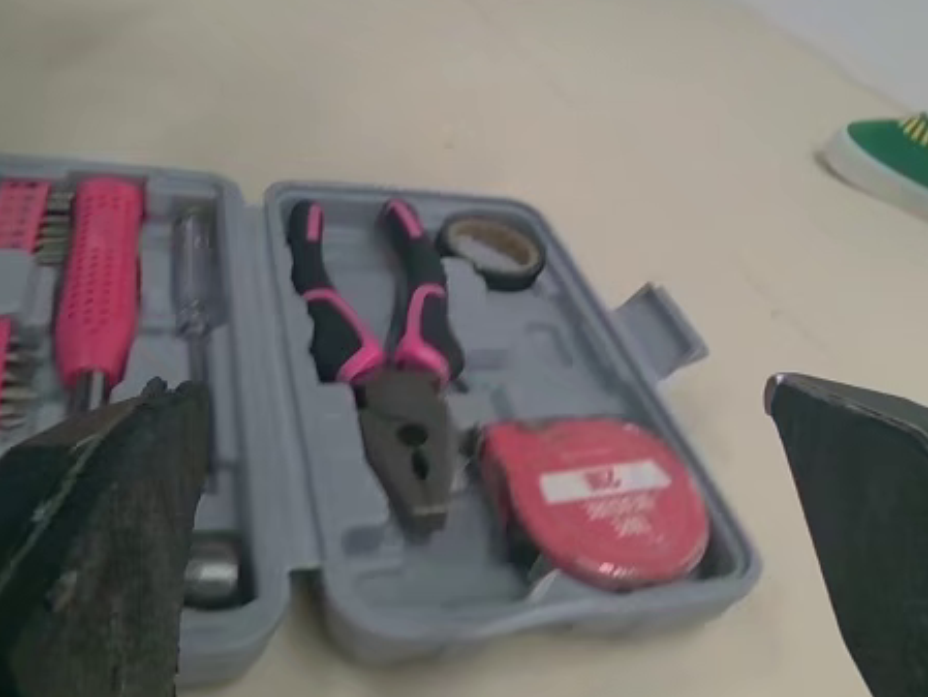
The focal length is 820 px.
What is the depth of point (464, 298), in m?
0.295
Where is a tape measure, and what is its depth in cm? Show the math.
Pixel: (602, 499)
Edges: (497, 503), (703, 503)
Apparent size = 703 − 497 = 206 px
Actual size ≈ 5.8 cm
Depth = focal length × actual size / apparent size = 820 × 5.8 / 206 = 23.1 cm
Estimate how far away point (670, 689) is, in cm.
20.3
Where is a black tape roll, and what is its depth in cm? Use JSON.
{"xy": [470, 236], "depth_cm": 33.9}
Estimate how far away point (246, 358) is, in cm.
23.4
